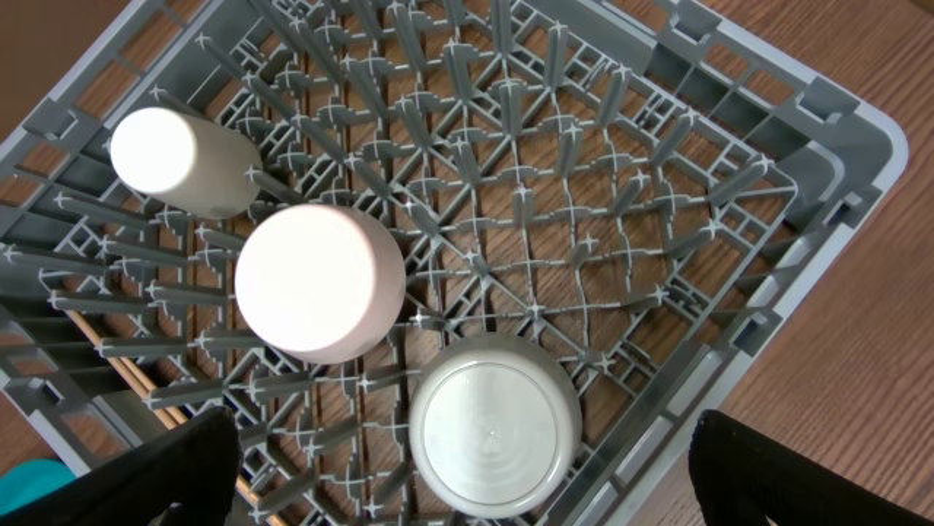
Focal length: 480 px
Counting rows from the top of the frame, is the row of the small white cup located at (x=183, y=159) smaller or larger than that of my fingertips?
Smaller
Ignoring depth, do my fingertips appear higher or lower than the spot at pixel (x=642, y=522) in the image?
Higher
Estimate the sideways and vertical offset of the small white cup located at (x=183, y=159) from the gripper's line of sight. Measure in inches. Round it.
Left by 7 in and up by 0 in
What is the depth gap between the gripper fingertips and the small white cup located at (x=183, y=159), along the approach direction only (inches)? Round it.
9 in
